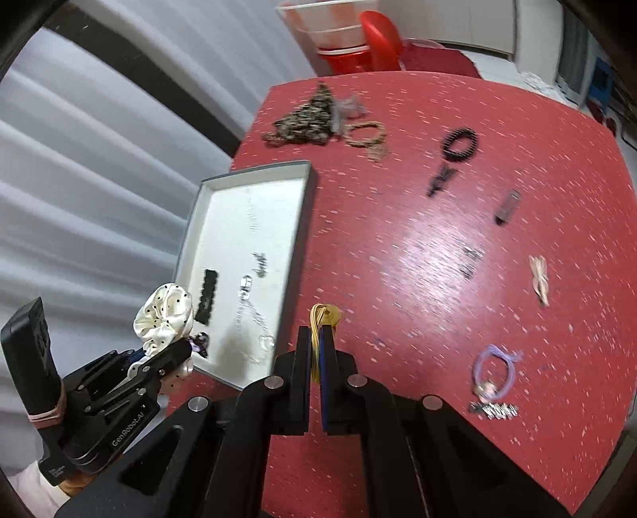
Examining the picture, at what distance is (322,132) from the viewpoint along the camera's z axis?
30.7 centimetres

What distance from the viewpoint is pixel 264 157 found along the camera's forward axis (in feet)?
1.20

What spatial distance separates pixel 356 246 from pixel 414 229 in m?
0.07

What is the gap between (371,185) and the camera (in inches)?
10.89

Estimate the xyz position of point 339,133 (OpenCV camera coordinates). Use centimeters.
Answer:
(3.9, -19.2, 30.1)

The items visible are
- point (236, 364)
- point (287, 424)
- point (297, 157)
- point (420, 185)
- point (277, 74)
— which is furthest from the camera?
point (277, 74)

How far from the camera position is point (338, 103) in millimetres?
298

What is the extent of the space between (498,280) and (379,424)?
0.731ft

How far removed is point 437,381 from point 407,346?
5.0 centimetres

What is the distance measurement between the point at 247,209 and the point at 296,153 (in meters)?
0.11

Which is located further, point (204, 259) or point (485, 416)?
point (204, 259)

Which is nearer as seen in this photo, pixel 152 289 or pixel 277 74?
pixel 152 289

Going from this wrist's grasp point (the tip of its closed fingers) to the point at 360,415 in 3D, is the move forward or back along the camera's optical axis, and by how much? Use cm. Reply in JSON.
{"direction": "back", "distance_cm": 6.4}

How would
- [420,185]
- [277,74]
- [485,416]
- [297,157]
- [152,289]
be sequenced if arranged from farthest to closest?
1. [277,74]
2. [152,289]
3. [297,157]
4. [420,185]
5. [485,416]

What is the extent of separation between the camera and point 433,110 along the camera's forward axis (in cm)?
26.5

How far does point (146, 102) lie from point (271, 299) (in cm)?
47.5

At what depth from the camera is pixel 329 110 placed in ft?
0.99

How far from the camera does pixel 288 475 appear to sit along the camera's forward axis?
0.753 ft

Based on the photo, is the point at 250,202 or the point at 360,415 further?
the point at 250,202

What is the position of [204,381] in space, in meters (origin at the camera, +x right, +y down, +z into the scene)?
(-0.159, 0.163, 0.312)

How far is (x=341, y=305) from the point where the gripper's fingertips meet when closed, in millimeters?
133

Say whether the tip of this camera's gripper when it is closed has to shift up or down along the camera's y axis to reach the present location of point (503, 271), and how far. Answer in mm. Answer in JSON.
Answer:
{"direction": "up", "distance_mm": 36}

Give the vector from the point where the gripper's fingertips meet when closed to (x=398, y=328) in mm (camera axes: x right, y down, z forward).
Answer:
(86, 21, 100)

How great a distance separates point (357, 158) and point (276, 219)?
135mm

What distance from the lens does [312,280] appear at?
28.0 cm

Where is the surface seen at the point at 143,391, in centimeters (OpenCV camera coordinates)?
(-11.6, 8.3, 12.4)

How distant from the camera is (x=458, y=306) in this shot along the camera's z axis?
20.9cm
